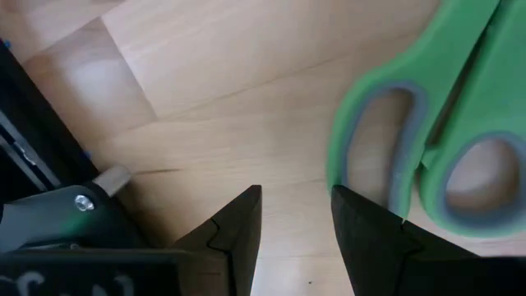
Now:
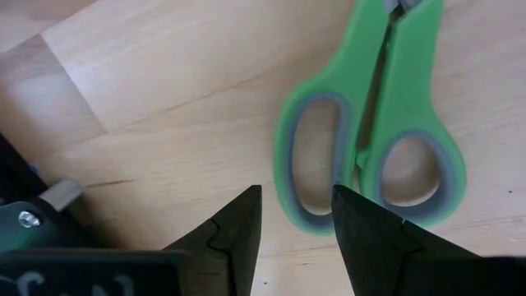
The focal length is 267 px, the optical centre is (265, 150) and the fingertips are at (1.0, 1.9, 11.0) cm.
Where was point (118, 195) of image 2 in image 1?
[165, 184]
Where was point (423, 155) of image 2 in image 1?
[507, 160]
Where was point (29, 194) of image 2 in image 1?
[83, 178]
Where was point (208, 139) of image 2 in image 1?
[262, 129]
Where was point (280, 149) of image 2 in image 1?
[337, 143]
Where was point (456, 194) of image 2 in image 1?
out of view
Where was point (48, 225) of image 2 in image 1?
[101, 210]
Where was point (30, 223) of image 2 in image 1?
[85, 206]
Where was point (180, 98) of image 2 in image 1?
[236, 84]
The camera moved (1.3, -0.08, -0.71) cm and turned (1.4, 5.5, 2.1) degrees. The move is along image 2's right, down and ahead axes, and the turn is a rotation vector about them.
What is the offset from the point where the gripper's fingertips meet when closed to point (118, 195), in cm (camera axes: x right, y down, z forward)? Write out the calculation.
Same point in image 1: (165, 184)
Lens distortion: small
Corrected for the turn = (165, 184) rotated by (-1.4, -5.5, -2.1) degrees = (136, 197)
Disparity in x = 136 − 118 = 18 px
Pixels from centre = 136 − 265 = -129 px
Depth = (focal length × move right − pixels from centre × move ahead) / disparity = (267 × 1.3 − (-129) × (-0.71)) / 18 = (347.1 − 91.59) / 18 = 255.51 / 18 = 14.2 cm
Right of the camera = (x − centre x) × depth / focal length = (118 − 265) × 14.2 / 267 = -7.8 cm
Down from the camera = (y − centre y) × depth / focal length = (195 − 150) × 14.2 / 267 = 2.4 cm
From the fingertips = (right, down, depth) − fingertips = (-7.8, 2.4, 14.2) − (1.0, 1.9, 11.0) = (-8.8, 0.5, 3.2) cm
Would the fingertips close on that exact spot? no
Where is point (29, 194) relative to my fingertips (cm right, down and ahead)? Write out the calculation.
Same point in image 1: (83, 178)
Lens distortion: small
Corrected for the turn = (83, 178) rotated by (-1.4, -5.5, -2.1) degrees = (43, 195)
Disparity in x = 43 − 29 = 14 px
Pixels from centre = 43 − 265 = -222 px
Depth = (focal length × move right − pixels from centre × move ahead) / disparity = (267 × 1.3 − (-222) × (-0.71)) / 14 = (347.1 − 157.62) / 14 = 189.48 / 14 = 13.5 cm
Right of the camera ≈ -12.1 cm
Down from the camera ≈ 2.2 cm
From the fingertips = (right, down, depth) − fingertips = (-12.1, 2.2, 13.5) − (1.0, 1.9, 11.0) = (-13.1, 0.3, 2.5) cm
Would the fingertips close on that exact spot? no
